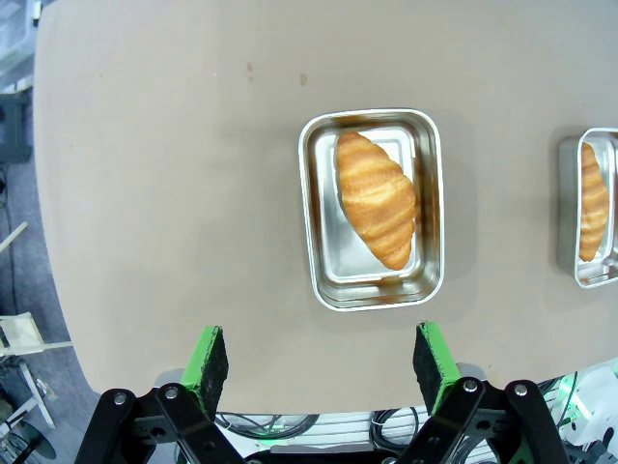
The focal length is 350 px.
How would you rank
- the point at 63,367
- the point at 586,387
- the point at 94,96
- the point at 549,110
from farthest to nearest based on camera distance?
1. the point at 63,367
2. the point at 586,387
3. the point at 94,96
4. the point at 549,110

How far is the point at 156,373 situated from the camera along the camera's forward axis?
43.1 centimetres

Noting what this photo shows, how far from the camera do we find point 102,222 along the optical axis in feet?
1.263

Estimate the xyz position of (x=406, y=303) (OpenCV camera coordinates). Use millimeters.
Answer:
(98, 66, 340)

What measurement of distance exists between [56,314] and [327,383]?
1.613m

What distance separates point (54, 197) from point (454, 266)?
20.17 inches

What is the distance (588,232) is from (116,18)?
0.623m

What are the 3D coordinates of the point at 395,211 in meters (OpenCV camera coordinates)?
(0.080, -0.024, 0.318)

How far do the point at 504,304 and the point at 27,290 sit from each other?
6.437 ft

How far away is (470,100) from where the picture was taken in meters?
0.332

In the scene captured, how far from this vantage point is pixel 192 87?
0.344 meters

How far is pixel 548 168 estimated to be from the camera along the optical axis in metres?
0.342

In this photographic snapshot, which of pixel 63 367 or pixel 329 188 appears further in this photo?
pixel 63 367

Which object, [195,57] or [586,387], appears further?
[586,387]

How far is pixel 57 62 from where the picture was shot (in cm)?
33.9

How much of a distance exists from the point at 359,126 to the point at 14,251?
1.845m

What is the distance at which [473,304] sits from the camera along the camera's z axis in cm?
38.5

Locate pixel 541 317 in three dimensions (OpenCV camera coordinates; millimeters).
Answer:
(307, 106, 385)

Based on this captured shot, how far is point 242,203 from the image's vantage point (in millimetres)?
371

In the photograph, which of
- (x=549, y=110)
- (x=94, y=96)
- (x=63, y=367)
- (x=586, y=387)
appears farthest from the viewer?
(x=63, y=367)

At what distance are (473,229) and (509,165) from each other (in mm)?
85

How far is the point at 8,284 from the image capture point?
1378mm

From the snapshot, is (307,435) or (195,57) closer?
(195,57)
